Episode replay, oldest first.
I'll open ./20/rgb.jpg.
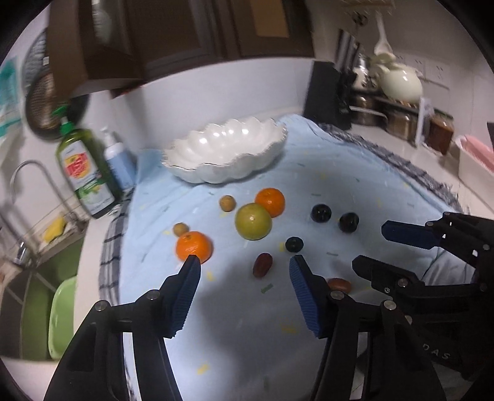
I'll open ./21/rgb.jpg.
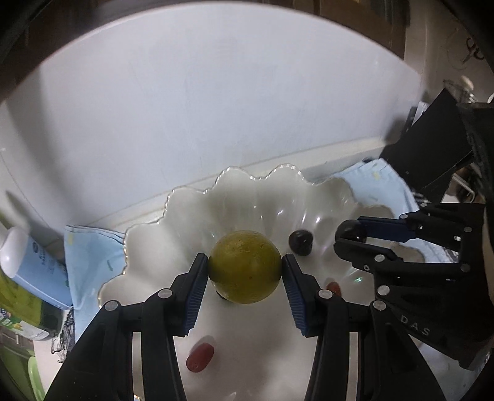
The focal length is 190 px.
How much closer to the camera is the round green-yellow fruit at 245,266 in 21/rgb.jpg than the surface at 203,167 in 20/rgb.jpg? 20.1 cm
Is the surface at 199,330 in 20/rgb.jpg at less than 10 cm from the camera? no
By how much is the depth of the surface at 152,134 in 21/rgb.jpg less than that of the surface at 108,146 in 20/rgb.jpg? 21.0 cm
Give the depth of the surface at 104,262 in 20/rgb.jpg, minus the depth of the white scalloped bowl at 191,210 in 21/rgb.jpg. 6.8 cm
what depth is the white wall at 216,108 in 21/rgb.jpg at 15.8 cm
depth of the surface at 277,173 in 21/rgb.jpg 20.6 cm
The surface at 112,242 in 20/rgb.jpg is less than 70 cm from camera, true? yes
